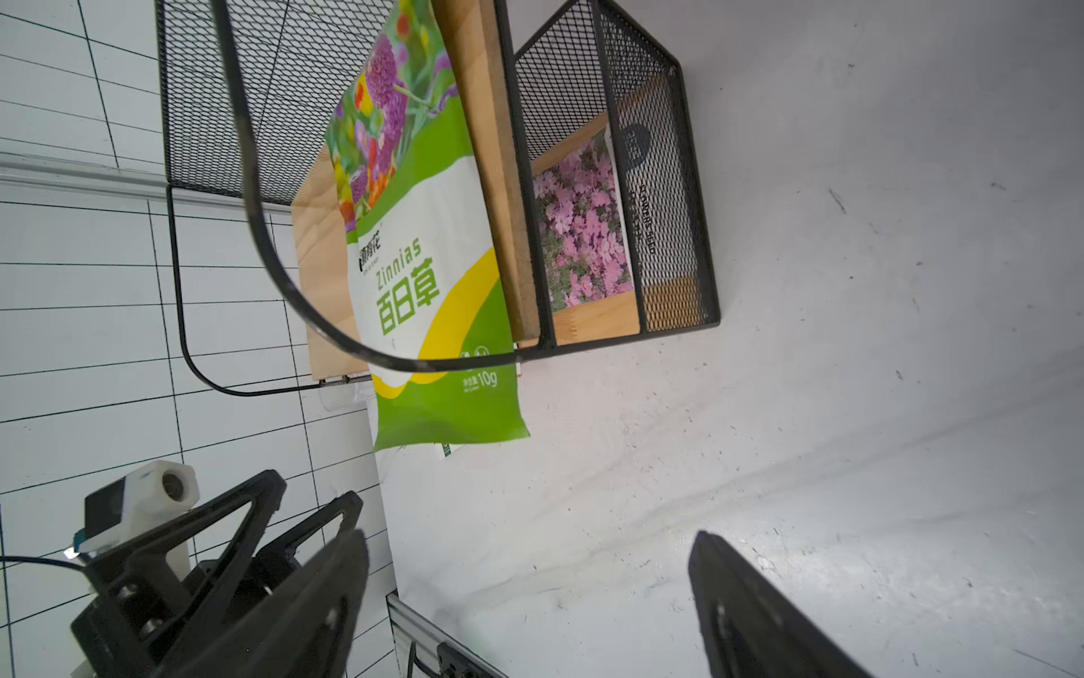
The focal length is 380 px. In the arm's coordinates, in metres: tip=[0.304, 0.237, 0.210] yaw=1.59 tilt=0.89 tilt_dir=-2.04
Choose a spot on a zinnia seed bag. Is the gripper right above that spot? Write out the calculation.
Zinnia seed bag: at (427, 295)
Where the gripper would land: (772, 411)
Error right in the image ≈ -0.077 m
Error up in the image ≈ 0.061 m
Image right, in the arm's axes = (cos(yaw), sin(yaw)) = (cos(1.59), sin(1.59)) = (-0.019, 1.000)
Image up, in the arm's axes = (-sin(yaw), cos(yaw)) = (-1.000, -0.019)
Move = error right × image right + error up × image up = -0.077 × (-0.019, 1.000) + 0.061 × (-1.000, -0.019) = (-0.060, -0.078) m
Target = tip + move = (0.304, 0.237) + (-0.060, -0.078) = (0.244, 0.159) m
Distance to move = √((-0.060)² + (-0.078)²) = 0.098 m
Lined up (within 0.02 m)? 0.098 ≥ 0.02, so no
